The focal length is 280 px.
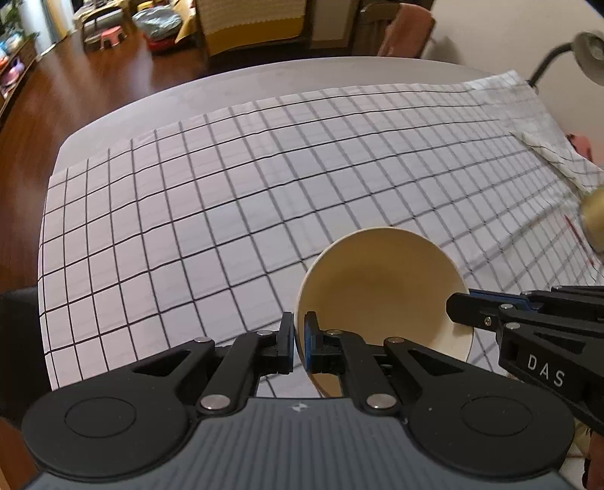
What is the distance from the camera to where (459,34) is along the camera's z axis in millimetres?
771

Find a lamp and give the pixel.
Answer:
(589, 53)

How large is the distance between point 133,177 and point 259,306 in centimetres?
24.0

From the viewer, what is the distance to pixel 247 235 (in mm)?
303

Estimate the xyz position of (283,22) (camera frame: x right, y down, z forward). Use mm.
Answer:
(-104, -1517, 1425)

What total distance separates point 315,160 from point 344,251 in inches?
8.52

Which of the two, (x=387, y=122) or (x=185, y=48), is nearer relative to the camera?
(x=387, y=122)

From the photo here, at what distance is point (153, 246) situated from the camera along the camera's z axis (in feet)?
0.940

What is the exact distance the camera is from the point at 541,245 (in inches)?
13.71

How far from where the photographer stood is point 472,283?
30.7 centimetres

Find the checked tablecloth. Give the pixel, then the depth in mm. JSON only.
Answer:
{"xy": [227, 196], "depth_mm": 321}

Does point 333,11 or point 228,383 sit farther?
point 333,11

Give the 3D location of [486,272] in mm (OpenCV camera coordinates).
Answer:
(248, 29, 315)

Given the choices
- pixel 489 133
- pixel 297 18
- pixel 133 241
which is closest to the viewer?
pixel 133 241

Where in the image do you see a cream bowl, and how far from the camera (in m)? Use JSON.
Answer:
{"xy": [381, 290], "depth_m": 0.189}

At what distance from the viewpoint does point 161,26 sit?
57.52 inches

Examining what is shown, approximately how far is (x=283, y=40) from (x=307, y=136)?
1780mm

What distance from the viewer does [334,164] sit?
1.168 feet

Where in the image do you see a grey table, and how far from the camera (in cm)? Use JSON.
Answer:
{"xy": [264, 81], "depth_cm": 42.3}

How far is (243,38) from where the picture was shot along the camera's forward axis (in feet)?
4.726

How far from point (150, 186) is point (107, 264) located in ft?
0.367
